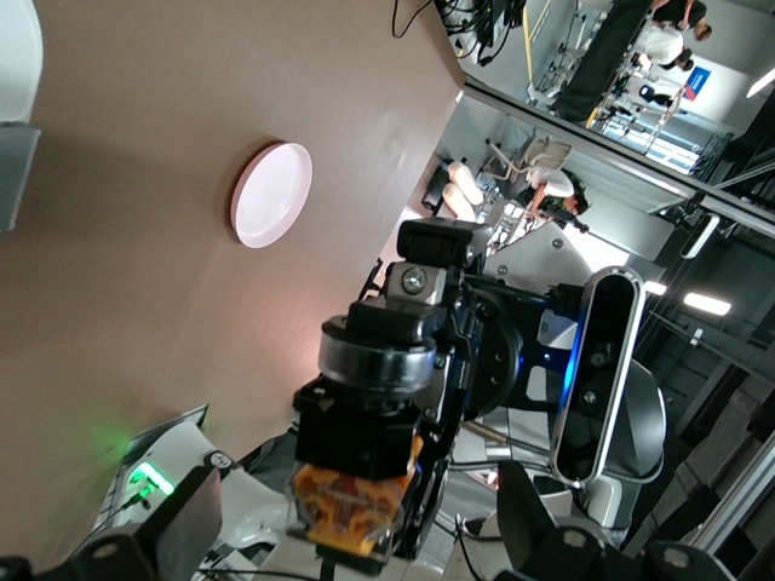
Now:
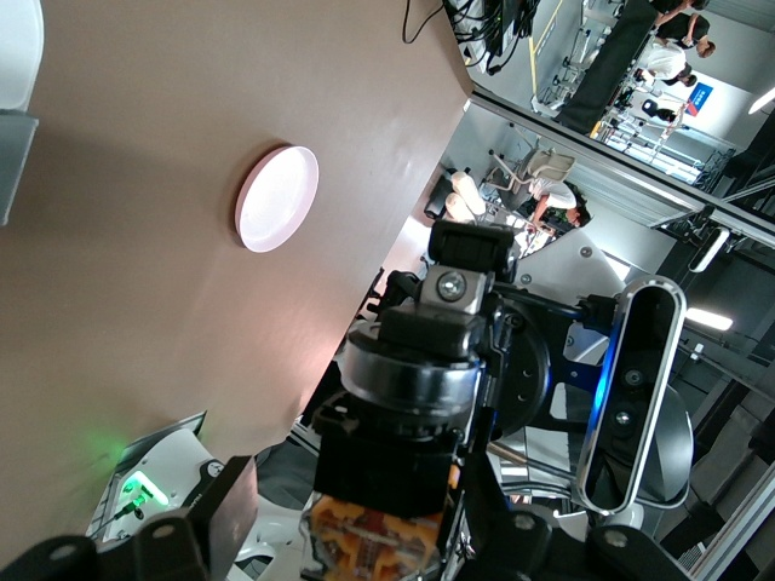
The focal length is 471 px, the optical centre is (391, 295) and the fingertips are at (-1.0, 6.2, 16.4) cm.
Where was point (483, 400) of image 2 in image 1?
[458, 382]
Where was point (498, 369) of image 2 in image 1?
[468, 354]
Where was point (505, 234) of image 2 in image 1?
[464, 232]
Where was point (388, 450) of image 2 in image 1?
[357, 423]
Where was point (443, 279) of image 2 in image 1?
[407, 274]
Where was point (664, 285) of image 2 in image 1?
[625, 273]
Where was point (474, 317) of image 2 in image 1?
[433, 307]
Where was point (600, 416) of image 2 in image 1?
[568, 396]
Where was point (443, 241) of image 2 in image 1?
[410, 240]
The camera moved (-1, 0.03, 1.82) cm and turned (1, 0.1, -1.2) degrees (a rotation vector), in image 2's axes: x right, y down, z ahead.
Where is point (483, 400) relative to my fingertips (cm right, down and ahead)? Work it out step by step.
In image 1: (458, 382)
Lens distortion: small
Corrected for the turn = (458, 382) rotated by (-1, -0.1, 1.2) degrees = (455, 392)
Parallax in x = 455 − 483 = -28 px
Pixels from centre = 455 − 391 = 64 px
Depth = (focal length × move right − pixels from centre × move ahead) ÷ parallax = (471 × (-1) − 64 × 1.82) ÷ (-28) = (-471 − 116.48) ÷ (-28) = -587.48 ÷ (-28) = 21.0 cm
Right of the camera = (x − centre x) × depth ÷ focal length = (483 − 391) × 21.0 ÷ 471 = 4.1 cm
Down from the camera = (y − centre y) × depth ÷ focal length = (400 − 295) × 21.0 ÷ 471 = 4.7 cm
From the fingertips = (right, down, depth) − fingertips = (4.1, 4.7, 21.0) − (-1.0, 6.2, 16.4) = (5.1, -1.5, 4.6) cm
Between the fingers? no
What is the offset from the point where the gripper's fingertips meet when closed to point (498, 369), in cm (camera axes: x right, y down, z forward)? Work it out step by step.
In image 1: (468, 354)
Lens distortion: small
Corrected for the turn = (468, 354) rotated by (-1, -0.1, 1.2) degrees = (466, 364)
Parallax in x = 466 − 498 = -32 px
Pixels from centre = 466 − 391 = 75 px
Depth = (focal length × move right − pixels from centre × move ahead) ÷ parallax = (471 × (-1) − 75 × 1.82) ÷ (-32) = (-471 − 136.5) ÷ (-32) = -607.5 ÷ (-32) = 19.0 cm
Right of the camera = (x − centre x) × depth ÷ focal length = (498 − 391) × 19.0 ÷ 471 = 4.3 cm
Down from the camera = (y − centre y) × depth ÷ focal length = (369 − 295) × 19.0 ÷ 471 = 3.0 cm
From the fingertips = (right, down, depth) − fingertips = (4.3, 3.0, 19.0) − (-1.0, 6.2, 16.4) = (5.3, -3.2, 2.6) cm
Between the fingers? no
